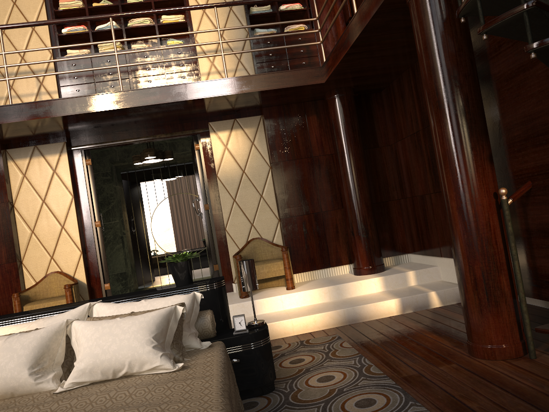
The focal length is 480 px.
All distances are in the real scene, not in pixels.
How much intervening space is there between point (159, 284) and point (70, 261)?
2.09 m

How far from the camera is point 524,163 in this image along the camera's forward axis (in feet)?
8.68

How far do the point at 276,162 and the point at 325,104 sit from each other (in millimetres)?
841

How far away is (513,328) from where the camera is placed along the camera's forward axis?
2636 millimetres

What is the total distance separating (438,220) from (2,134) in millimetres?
4205

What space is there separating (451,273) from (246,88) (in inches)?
101

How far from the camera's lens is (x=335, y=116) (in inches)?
193

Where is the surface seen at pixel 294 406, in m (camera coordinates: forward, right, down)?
(2.44, 0.10, 1.03)

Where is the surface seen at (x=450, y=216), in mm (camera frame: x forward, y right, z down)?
(2775, 1025, 61)

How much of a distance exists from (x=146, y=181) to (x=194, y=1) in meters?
2.73

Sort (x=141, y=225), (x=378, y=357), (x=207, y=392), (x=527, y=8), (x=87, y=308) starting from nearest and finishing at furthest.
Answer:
(x=207, y=392) < (x=527, y=8) < (x=87, y=308) < (x=378, y=357) < (x=141, y=225)

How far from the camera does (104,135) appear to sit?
515 cm

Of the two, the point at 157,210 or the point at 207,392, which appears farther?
the point at 157,210

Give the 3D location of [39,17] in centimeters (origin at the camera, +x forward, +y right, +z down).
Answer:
(501, -248, -198)

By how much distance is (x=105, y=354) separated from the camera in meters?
2.07

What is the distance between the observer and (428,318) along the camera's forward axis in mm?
3784

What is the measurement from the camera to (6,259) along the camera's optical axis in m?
4.75

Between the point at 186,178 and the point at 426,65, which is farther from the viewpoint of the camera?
the point at 186,178

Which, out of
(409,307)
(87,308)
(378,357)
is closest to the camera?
(87,308)

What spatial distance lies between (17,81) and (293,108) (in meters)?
2.89

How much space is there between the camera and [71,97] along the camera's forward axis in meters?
4.28

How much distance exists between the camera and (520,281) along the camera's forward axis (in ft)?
8.46

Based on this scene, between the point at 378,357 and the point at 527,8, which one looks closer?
the point at 527,8
